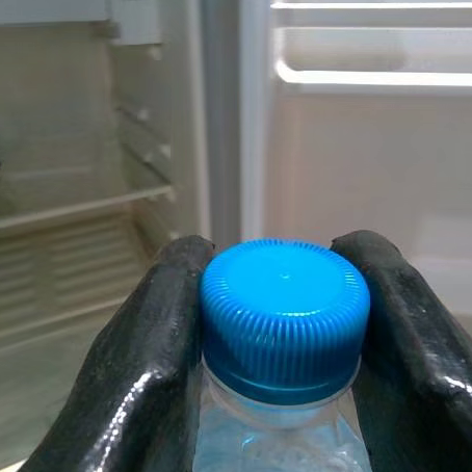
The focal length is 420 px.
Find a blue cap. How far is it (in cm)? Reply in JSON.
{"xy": [286, 304], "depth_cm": 6.8}
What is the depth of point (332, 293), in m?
0.071
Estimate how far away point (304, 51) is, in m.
0.341
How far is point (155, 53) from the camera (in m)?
0.512
